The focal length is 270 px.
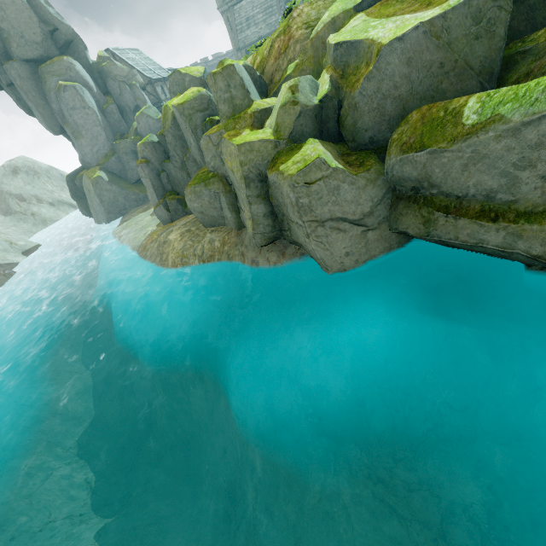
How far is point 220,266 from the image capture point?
47.5 ft

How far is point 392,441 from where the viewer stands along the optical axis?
896 cm

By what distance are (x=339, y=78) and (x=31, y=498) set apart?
912 inches

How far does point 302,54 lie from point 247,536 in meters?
20.0

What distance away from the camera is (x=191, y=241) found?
1584cm

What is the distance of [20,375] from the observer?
1869 cm

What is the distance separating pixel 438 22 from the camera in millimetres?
7711

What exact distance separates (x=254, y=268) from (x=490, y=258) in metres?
8.85

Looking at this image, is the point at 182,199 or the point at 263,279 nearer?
the point at 263,279

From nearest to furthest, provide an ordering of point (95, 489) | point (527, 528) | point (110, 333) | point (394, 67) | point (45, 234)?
point (527, 528), point (394, 67), point (95, 489), point (110, 333), point (45, 234)

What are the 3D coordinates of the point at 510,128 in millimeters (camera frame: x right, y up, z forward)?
(5246, 3193, 6027)

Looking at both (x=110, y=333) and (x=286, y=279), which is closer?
(x=286, y=279)

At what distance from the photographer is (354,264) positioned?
10.0 meters

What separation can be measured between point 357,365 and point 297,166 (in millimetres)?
6790

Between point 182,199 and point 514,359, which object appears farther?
point 182,199

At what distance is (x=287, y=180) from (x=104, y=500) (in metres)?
18.6

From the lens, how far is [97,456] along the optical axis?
54.1 ft

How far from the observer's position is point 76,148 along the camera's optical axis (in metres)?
33.2

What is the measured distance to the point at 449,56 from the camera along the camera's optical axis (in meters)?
7.77

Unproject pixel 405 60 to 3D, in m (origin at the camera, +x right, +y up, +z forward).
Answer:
(3.99, 6.38, 8.22)

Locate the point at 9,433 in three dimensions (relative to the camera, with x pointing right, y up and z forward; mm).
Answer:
(-14235, -8698, 14766)

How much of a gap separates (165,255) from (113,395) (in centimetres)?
1065

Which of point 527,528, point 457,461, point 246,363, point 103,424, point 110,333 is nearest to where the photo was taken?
point 527,528
